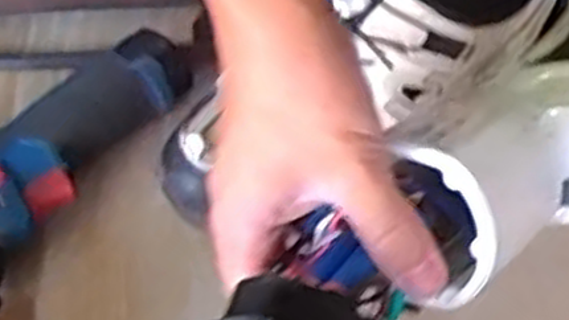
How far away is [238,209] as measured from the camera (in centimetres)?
37.4

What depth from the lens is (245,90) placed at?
0.357 metres

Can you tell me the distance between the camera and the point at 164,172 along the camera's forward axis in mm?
533

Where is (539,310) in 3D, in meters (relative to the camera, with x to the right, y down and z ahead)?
(0.139, 0.082, 0.512)

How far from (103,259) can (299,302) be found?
24.5 centimetres

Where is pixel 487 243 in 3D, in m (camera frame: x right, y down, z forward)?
(0.080, 0.033, 0.371)

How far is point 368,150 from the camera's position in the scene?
35.6cm

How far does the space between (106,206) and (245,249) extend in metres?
0.213

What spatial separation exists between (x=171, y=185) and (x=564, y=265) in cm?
22.1

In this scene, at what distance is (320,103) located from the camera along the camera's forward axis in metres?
0.354

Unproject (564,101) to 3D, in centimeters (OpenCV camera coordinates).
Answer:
(12.7, -2.7, 42.2)

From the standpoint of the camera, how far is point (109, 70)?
0.577 m

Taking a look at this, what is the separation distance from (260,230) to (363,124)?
0.196ft

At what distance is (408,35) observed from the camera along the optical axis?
0.496 meters

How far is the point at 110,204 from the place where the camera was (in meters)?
0.576

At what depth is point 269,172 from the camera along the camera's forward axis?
365mm

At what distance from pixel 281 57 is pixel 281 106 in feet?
0.061

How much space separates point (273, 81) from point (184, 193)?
0.188 m
